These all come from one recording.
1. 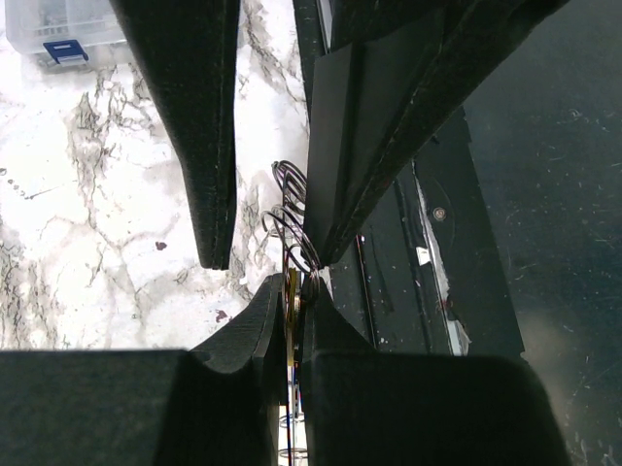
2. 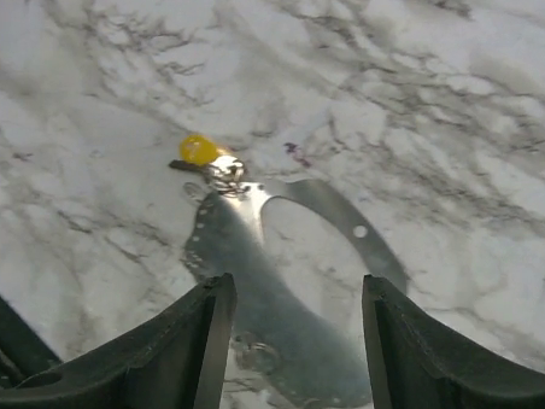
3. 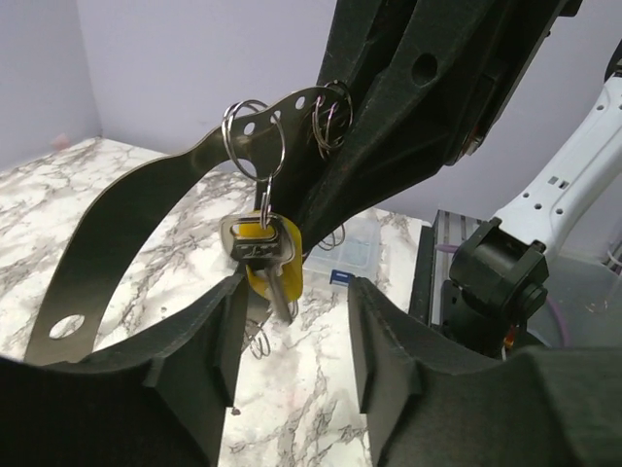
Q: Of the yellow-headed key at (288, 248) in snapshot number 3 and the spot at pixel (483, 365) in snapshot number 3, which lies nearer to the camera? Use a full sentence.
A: The nearer one is the spot at pixel (483, 365) in snapshot number 3.
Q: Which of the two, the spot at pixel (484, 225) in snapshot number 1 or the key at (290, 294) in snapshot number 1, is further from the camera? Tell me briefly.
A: The spot at pixel (484, 225) in snapshot number 1 is further.
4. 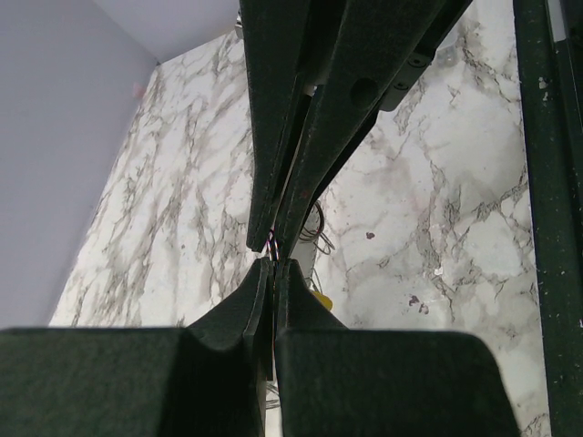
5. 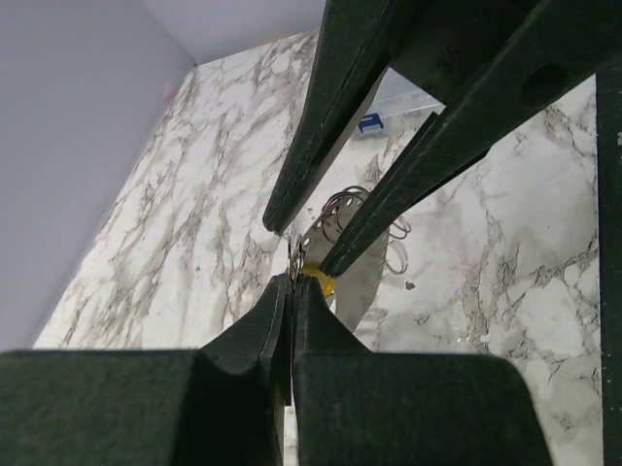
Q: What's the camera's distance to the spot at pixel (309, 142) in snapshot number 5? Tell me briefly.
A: 108 millimetres, roughly.
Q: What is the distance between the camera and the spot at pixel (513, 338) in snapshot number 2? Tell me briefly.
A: That's 282 millimetres.
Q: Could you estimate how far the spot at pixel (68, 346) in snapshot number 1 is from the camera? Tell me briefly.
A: Close to 293 millimetres.
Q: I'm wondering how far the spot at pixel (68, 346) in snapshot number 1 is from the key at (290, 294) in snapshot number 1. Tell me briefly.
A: Around 259 millimetres, point to point.
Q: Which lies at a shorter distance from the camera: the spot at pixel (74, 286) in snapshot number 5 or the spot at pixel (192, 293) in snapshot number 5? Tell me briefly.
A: The spot at pixel (192, 293) in snapshot number 5 is closest.
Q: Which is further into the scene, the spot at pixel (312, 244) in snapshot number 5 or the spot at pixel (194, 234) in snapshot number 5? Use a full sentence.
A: The spot at pixel (194, 234) in snapshot number 5 is the more distant one.
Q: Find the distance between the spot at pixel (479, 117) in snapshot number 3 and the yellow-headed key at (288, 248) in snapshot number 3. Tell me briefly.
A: ~93 millimetres
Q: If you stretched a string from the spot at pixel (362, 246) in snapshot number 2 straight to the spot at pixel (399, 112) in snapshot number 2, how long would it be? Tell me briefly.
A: Looks like 102 millimetres.
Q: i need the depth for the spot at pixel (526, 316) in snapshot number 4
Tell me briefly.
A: 267 millimetres, roughly.
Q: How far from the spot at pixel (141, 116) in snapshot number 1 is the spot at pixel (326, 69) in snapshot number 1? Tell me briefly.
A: Looks like 312 millimetres.
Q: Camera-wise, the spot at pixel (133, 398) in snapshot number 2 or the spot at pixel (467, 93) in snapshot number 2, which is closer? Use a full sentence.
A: It looks like the spot at pixel (133, 398) in snapshot number 2 is nearer.
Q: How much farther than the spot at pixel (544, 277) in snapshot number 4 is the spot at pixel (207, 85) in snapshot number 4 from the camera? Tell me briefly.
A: About 391 millimetres further away.
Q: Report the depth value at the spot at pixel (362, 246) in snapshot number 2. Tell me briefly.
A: Somewhere near 312 millimetres.
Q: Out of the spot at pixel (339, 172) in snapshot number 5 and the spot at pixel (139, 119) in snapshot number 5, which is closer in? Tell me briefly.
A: The spot at pixel (339, 172) in snapshot number 5 sits closer.
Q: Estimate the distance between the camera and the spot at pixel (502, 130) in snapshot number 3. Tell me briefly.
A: Depth: 612 millimetres.
